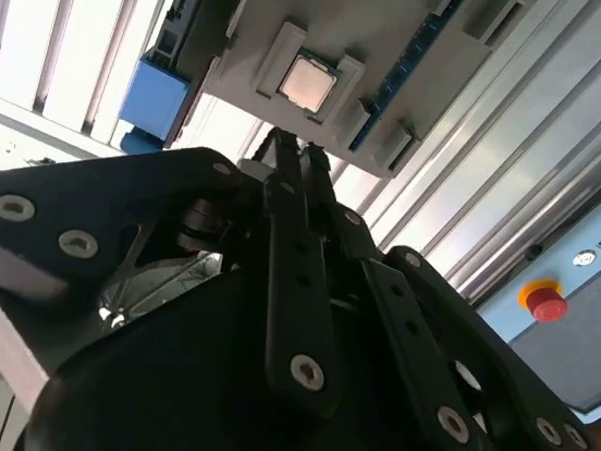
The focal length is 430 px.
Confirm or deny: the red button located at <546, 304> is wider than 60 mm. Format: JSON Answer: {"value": false}
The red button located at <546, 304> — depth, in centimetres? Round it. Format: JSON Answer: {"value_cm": 37}
